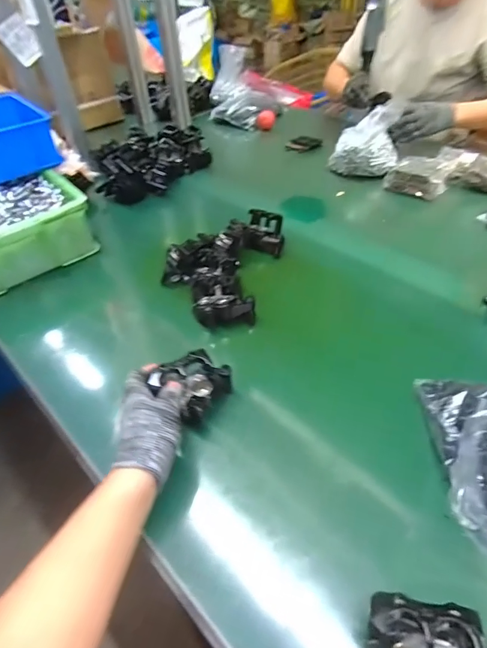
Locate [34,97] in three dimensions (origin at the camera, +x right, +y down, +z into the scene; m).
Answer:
(-0.599, -0.649, 1.105)

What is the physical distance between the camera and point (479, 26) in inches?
39.83

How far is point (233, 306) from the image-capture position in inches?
23.89

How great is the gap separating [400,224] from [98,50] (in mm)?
1081

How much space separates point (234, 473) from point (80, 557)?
2.414ft

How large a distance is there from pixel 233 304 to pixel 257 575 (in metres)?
0.77

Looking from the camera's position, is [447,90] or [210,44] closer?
[447,90]

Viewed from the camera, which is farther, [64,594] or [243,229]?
[243,229]

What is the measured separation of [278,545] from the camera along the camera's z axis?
998mm

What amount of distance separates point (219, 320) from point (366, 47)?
822 millimetres

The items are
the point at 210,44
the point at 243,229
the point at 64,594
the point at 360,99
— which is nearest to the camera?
the point at 64,594

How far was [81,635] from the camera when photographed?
318 millimetres

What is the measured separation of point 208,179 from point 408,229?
536 mm

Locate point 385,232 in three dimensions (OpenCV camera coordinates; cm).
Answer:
(36.4, -23.5, 98.6)

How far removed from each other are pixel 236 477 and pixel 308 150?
0.92 meters

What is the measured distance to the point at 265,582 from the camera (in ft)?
3.21

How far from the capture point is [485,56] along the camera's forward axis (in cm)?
104.7

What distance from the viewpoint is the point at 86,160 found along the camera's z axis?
1021 millimetres

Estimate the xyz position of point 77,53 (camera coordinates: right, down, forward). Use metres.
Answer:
(-0.486, -0.793, 1.127)

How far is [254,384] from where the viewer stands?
1.02m

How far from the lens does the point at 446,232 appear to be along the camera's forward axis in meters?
0.94

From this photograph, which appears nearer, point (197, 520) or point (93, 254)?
point (93, 254)

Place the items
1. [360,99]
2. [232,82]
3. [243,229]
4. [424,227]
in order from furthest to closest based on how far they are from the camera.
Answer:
[232,82] → [360,99] → [424,227] → [243,229]
